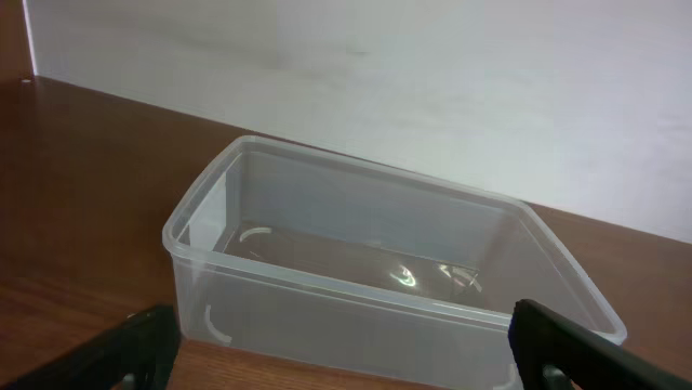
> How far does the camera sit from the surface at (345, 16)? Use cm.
~52.7 centimetres
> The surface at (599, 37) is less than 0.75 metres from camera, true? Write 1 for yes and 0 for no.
1
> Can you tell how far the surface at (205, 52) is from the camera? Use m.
~0.566 metres
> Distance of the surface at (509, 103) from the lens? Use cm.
~57.1 centimetres
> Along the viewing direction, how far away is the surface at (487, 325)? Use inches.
~8.7 inches
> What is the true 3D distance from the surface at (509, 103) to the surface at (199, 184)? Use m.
~0.506 metres
